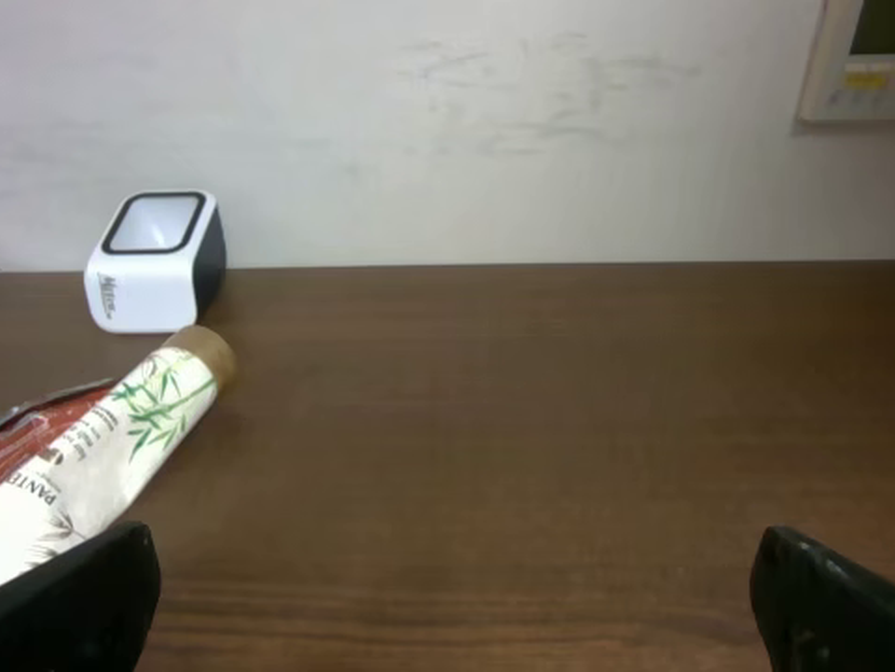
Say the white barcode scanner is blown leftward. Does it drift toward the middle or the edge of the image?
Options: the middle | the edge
the edge

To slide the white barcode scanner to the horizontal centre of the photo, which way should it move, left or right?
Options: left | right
right

